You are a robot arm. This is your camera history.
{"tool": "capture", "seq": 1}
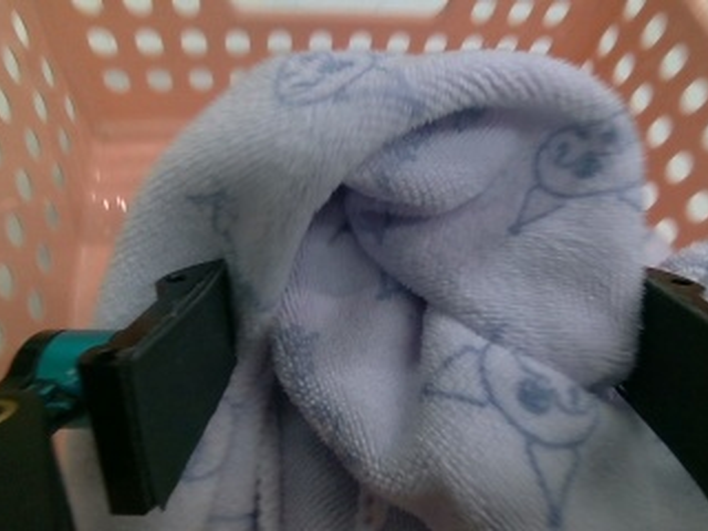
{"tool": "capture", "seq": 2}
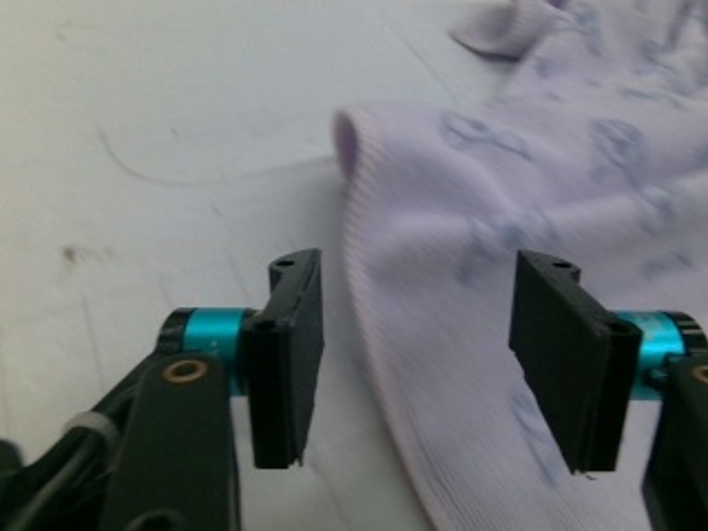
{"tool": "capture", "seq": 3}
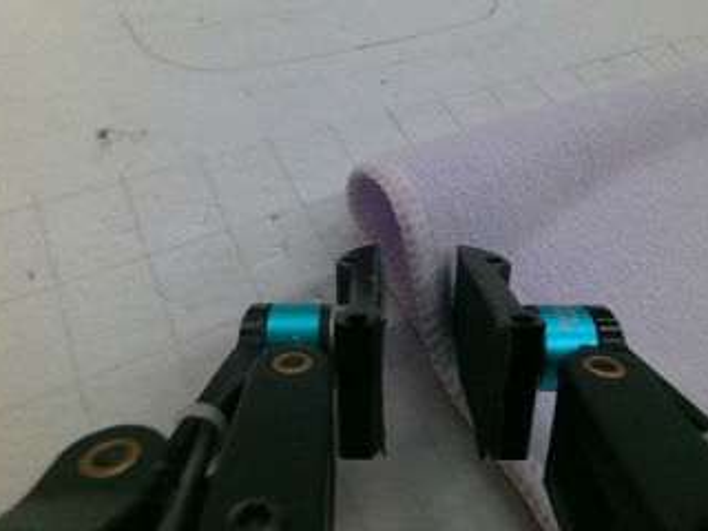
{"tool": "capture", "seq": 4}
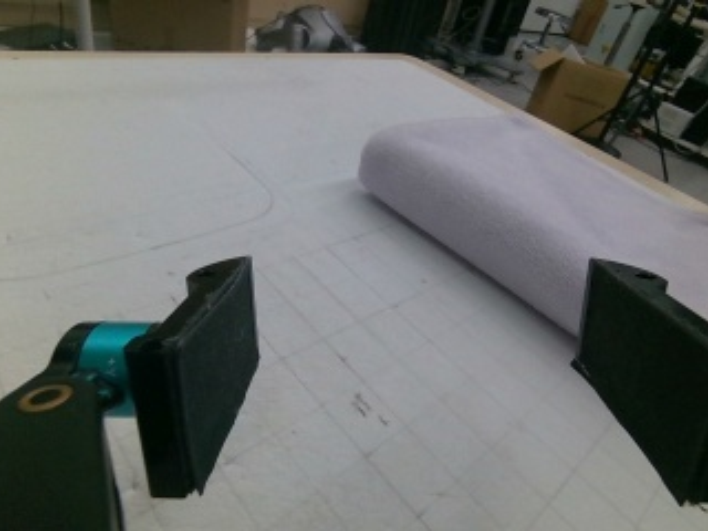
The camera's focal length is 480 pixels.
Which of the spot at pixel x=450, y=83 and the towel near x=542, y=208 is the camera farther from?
The spot at pixel x=450, y=83.
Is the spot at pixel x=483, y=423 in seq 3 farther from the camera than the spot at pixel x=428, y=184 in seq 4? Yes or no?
No.
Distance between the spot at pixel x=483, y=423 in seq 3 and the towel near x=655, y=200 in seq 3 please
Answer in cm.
Roughly 10.4 cm.
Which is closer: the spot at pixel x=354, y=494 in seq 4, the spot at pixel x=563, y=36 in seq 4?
The spot at pixel x=354, y=494 in seq 4.
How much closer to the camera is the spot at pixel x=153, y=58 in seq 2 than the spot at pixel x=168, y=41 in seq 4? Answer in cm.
192.5 cm.
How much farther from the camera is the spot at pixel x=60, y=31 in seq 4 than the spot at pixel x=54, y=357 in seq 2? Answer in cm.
185.5 cm.
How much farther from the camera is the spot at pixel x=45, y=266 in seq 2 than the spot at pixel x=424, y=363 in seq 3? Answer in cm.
3.3 cm.
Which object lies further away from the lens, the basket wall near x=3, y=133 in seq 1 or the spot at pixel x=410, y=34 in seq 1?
The spot at pixel x=410, y=34 in seq 1.
